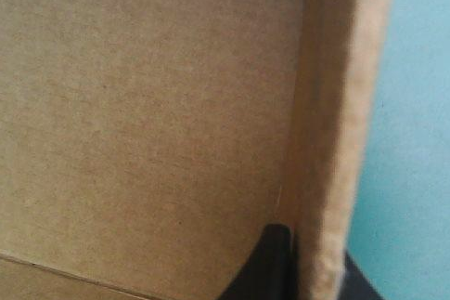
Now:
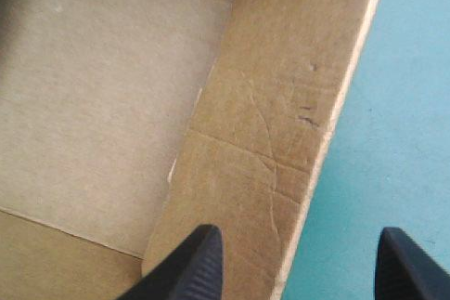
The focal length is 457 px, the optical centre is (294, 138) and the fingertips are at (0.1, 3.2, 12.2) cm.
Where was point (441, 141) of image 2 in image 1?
out of view
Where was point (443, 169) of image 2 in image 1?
out of view
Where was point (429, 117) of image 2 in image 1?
[449, 103]
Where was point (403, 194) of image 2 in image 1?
[434, 190]
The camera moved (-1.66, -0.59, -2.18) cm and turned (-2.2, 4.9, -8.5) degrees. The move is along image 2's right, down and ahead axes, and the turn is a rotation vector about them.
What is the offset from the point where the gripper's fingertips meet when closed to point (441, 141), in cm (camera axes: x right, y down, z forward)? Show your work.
In image 1: out of view, so can't triangulate
Depth ≈ 29.8 cm
Right of the camera = (x − centre x) × depth ÷ focal length = (441 − 294) × 29.8 ÷ 457 = 9.6 cm
Down from the camera = (y − centre y) × depth ÷ focal length = (141 − 138) × 29.8 ÷ 457 = 0.2 cm
Offset = (right, down, depth) − fingertips = (9.6, 0.2, 29.8) − (0.1, 3.2, 12.2) = (9.5, -3.0, 17.6) cm
Between the fingers? no
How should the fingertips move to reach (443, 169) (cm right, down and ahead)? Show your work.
In image 1: out of view, so can't triangulate
Depth ≈ 29.8 cm
Right of the camera = (x − centre x) × depth ÷ focal length = (443 − 294) × 29.8 ÷ 457 = 9.7 cm
Down from the camera = (y − centre y) × depth ÷ focal length = (169 − 138) × 29.8 ÷ 457 = 2.0 cm
Offset = (right, down, depth) − fingertips = (9.7, 2.0, 29.8) − (0.1, 3.2, 12.2) = (9.6, -1.2, 17.6) cm
Between the fingers? no
